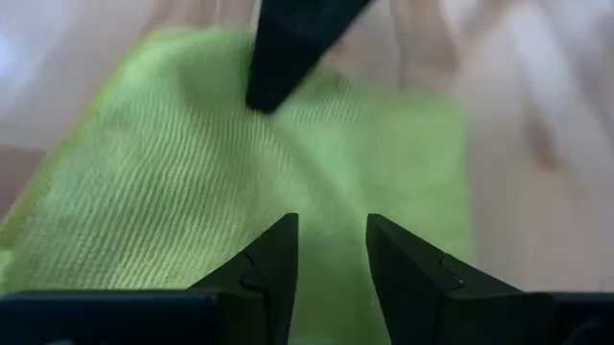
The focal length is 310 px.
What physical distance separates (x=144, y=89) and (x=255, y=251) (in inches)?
3.67

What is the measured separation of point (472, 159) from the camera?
0.506ft

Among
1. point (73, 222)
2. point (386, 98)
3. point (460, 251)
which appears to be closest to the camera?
point (73, 222)

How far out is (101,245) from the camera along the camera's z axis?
10.3 centimetres

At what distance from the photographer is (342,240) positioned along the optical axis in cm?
11.3

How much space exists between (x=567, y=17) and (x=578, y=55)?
0.163 ft

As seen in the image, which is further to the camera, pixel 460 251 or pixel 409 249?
pixel 460 251

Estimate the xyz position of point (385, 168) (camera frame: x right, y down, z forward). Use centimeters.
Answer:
(3.3, -0.3, 13.4)

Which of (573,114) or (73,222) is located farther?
(573,114)

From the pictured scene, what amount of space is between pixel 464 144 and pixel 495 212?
3.7 cm

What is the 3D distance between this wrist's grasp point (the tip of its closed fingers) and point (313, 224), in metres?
0.009

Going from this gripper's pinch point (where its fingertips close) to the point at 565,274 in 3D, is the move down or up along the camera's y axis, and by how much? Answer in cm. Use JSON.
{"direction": "down", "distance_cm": 2.3}

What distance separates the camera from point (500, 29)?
221 millimetres

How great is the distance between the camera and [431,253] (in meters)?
0.075

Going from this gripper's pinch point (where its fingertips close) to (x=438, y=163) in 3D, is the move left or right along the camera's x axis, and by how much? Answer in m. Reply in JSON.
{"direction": "right", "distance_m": 0.049}

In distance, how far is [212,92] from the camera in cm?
13.3

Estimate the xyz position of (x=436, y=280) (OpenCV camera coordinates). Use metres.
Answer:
(0.026, 0.021, 0.062)

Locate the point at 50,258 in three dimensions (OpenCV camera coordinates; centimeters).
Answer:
(-8.4, 2.7, 9.9)

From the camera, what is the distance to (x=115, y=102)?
12.5 cm

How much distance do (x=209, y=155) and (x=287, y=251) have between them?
0.059 meters

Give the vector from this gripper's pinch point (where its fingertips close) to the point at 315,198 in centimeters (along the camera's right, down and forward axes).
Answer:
(-0.8, -1.0, 0.9)

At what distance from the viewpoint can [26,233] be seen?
0.100 metres

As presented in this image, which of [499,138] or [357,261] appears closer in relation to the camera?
[357,261]

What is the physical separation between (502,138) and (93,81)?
8.08 inches

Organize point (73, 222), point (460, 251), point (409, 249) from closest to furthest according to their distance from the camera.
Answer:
1. point (409, 249)
2. point (73, 222)
3. point (460, 251)

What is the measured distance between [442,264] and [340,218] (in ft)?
0.169

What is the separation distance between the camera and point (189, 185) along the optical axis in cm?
11.3
